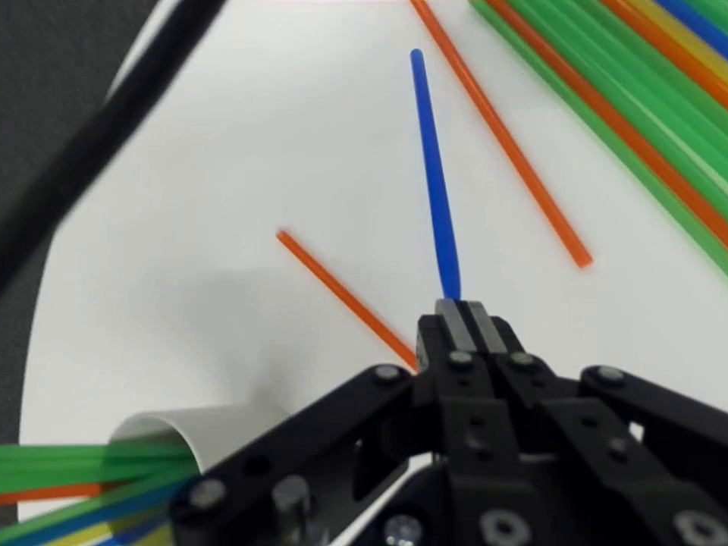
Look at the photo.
- What's the camera's distance to the surface at (131, 190), in cm?
= 47.3
- What's nearer the camera in this picture, the surface at (521, 159) or the surface at (280, 411)?
= surface at (521, 159)
- how far away is the surface at (0, 360) from the camera in this shot
Report lengths in cm.
= 186.0
